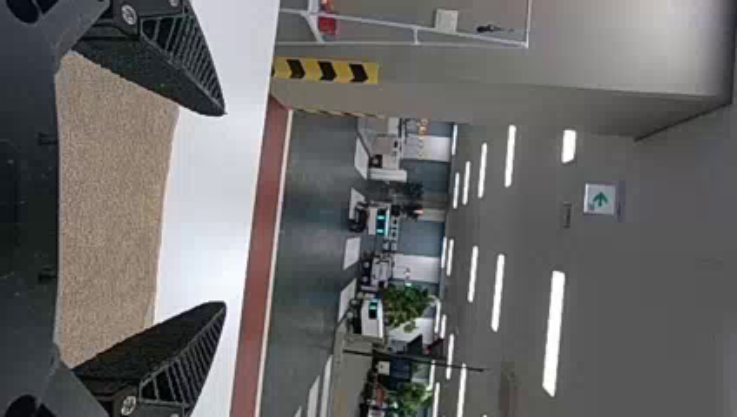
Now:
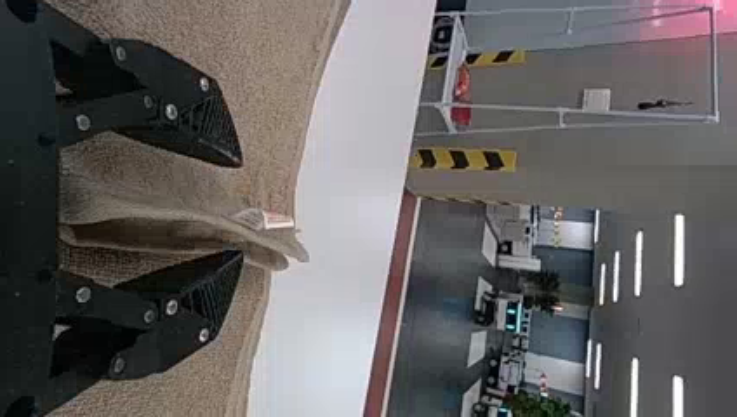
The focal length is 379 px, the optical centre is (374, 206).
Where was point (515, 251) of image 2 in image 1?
[384, 163]
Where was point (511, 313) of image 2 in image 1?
[381, 219]
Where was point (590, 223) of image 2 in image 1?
[448, 137]
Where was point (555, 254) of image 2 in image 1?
[419, 166]
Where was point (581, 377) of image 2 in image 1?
[437, 269]
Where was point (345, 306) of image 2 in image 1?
[227, 173]
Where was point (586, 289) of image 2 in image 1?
[444, 195]
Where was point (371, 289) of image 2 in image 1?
[246, 163]
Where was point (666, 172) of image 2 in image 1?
[494, 88]
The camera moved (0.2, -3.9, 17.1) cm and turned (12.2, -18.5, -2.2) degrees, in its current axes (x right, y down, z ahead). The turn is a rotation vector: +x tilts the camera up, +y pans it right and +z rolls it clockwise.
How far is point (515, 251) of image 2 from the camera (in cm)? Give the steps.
In image 1: (384, 163)
Lens distortion: small
Without the rotation = (384, 163) rotated by (-12.2, 18.5, 2.2) degrees = (513, 247)
Parallax in y = 247 - 251 = -4 px, too small to triangulate
Depth by eye ≈ 864.7 cm
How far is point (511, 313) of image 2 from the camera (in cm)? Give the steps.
In image 1: (381, 219)
Lens distortion: small
Without the rotation = (381, 219) rotated by (-12.2, 18.5, 2.2) degrees = (509, 309)
Parallax in y = 309 - 313 = -4 px, too small to triangulate
Depth by eye ≈ 638.8 cm
